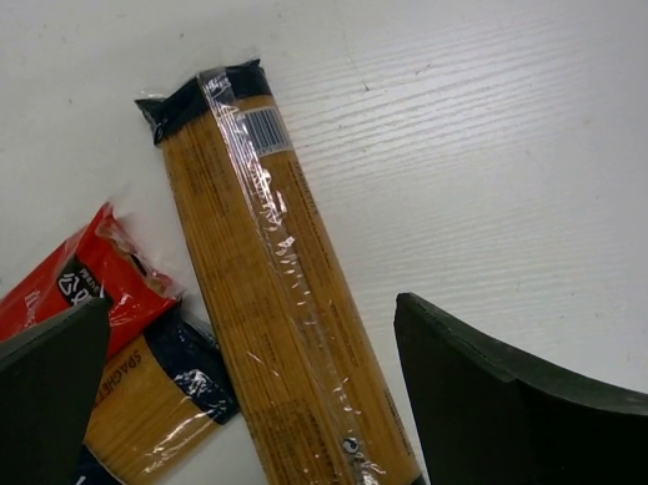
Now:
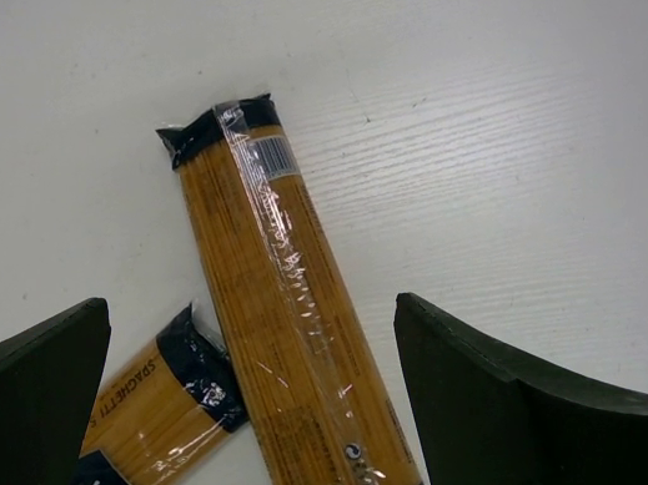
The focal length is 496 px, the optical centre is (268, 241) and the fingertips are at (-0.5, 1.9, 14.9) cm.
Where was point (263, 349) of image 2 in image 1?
[255, 340]
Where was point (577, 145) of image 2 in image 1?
[594, 117]
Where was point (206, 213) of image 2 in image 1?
[192, 193]
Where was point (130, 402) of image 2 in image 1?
[117, 394]
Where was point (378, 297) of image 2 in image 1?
[376, 281]
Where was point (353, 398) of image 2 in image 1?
[351, 390]
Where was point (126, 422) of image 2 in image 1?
[113, 415]
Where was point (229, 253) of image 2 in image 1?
[217, 237]
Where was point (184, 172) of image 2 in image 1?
[166, 148]
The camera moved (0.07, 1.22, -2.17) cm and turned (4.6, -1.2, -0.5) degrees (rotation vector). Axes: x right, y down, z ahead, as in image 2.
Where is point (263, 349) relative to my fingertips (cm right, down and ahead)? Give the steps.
Same point in image 1: (255, 340)
Lens distortion: small
Without the rotation = (255, 340) rotated by (-4.6, 1.2, 0.5) degrees = (264, 382)
Disparity in y = 382 - 349 = 33 px
Pixels from centre = 382 - 241 = 141 px
Depth = (focal length · move down - pixels from centre · move ahead) / disparity = (496 · 1.22 - 141 · (-2.17)) / 33 = (605.12 - (-305.97)) / 33 = 911.09 / 33 = 27.6 cm
Right of the camera = (x - centre x) · depth / focal length = (263 - 268) · 27.6 / 496 = -0.3 cm
Down from the camera = (y - centre y) · depth / focal length = (349 - 241) · 27.6 / 496 = 6.0 cm
From the fingertips = (right, down, depth) - fingertips = (-0.3, 6.0, 27.6) - (-0.5, 1.9, 14.9) = (0.2, 4.1, 12.7) cm
Between the fingers? no
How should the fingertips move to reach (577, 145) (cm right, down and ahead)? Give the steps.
Same point in image 1: (594, 117)
Lens distortion: small
Without the rotation = (594, 117) rotated by (-4.6, 1.2, 0.5) degrees = (604, 160)
Disparity in x = 604 - 577 = 27 px
Pixels from centre = 604 - 268 = 336 px
Depth = (focal length · move right - pixels from centre · move ahead) / disparity = (496 · 0.07 - 336 · (-2.17)) / 27 = (34.72 - (-729.12)) / 27 = 763.84 / 27 = 28.3 cm
Right of the camera ≈ 17.9 cm
Down from the camera ≈ -5.6 cm
From the fingertips = (right, down, depth) - fingertips = (17.9, -5.6, 28.3) - (-0.5, 1.9, 14.9) = (18.4, -7.5, 13.4) cm
Between the fingers? no
